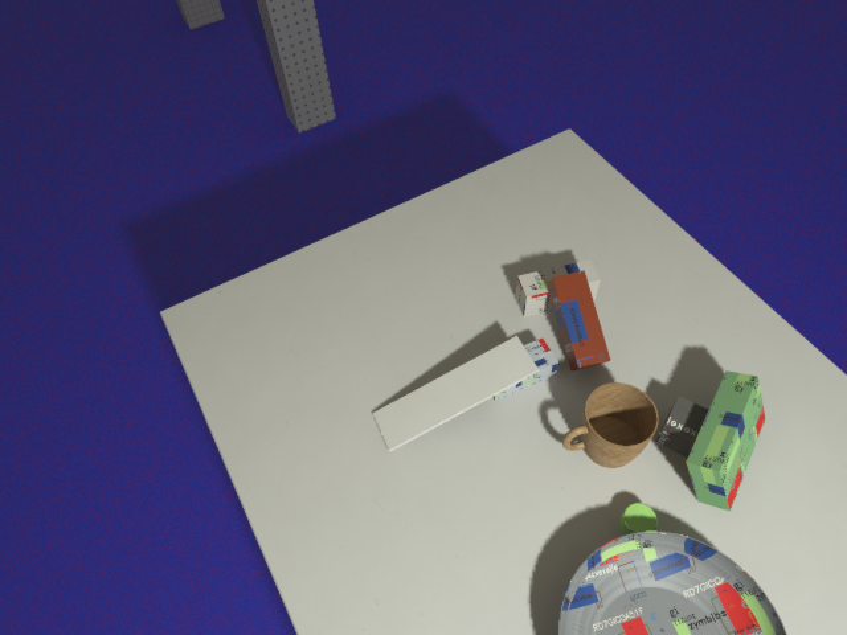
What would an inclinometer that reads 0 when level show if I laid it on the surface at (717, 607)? 27°
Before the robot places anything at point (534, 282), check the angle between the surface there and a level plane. 0°
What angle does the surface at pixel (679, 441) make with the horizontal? 90°
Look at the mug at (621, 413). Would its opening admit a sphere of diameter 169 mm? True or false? false
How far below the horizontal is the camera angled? 55°
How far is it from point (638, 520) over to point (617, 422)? 136 mm
